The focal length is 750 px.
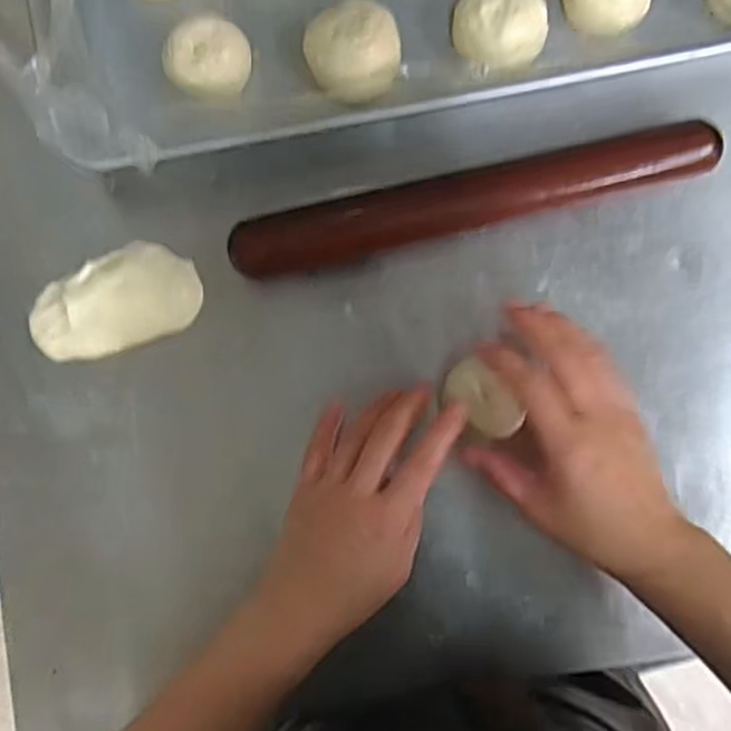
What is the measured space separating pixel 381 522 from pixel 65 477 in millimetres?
231

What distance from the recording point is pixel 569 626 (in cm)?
50.6

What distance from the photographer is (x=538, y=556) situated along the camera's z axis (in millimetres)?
506

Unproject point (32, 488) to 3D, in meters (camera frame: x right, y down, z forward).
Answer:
(-0.228, 0.084, 0.507)

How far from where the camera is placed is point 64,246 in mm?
503

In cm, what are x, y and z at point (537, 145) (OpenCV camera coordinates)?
(12.2, -15.7, 53.4)

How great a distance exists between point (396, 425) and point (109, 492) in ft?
0.71

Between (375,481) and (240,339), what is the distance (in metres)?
0.15

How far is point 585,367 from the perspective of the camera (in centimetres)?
42.9

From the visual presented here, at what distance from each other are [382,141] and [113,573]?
356 millimetres

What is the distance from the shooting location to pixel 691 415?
1.680ft

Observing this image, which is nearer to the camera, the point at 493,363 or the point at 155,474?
the point at 493,363

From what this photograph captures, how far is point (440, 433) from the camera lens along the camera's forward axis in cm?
44.5

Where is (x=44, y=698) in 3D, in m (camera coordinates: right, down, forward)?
(-0.216, 0.223, 0.499)

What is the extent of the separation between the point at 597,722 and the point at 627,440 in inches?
7.50

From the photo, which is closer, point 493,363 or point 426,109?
point 493,363

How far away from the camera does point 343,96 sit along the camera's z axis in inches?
19.83

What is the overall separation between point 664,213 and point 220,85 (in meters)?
0.32

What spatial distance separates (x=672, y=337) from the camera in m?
0.52

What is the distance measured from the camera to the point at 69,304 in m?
0.48
